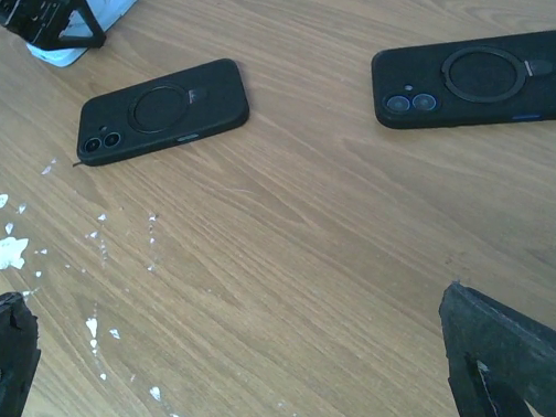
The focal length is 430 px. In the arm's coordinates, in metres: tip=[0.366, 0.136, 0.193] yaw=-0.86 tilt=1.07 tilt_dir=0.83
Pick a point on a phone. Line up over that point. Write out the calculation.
Phone: at (530, 76)
Spot straight below the gripper: (313, 401)
Error right in the picture ≈ 0.175 m
Error up in the picture ≈ 0.195 m
Picture right, in the arm's axes = (cos(yaw), sin(yaw)) = (cos(-0.86), sin(-0.86)) = (0.652, -0.758)
Picture up, in the arm's axes = (-sin(yaw), cos(yaw)) = (0.758, 0.652)
Move = error right × picture right + error up × picture up = 0.175 × (0.652, -0.758) + 0.195 × (0.758, 0.652) = (0.262, -0.006) m
New position = tip + move = (0.366, 0.136) + (0.262, -0.006) = (0.628, 0.130) m
Length of the move = √(0.262² + (-0.006)²) = 0.262 m
Lined up already (within 0.02 m)? 0.262 ≥ 0.02, so no
